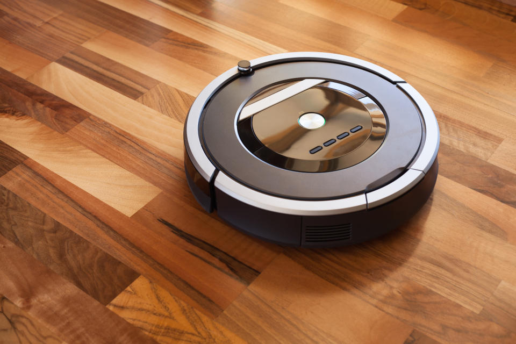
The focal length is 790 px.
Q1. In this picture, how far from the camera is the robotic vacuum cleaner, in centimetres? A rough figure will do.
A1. 109cm

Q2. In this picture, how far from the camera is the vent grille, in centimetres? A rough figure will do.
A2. 104cm

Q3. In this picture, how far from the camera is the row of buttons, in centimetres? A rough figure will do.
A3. 110cm

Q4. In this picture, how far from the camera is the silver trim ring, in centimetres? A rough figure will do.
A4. 102cm

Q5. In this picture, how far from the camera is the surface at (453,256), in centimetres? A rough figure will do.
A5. 106cm

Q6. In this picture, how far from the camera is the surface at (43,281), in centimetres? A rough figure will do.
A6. 104cm

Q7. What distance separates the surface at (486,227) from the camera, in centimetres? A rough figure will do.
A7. 109cm

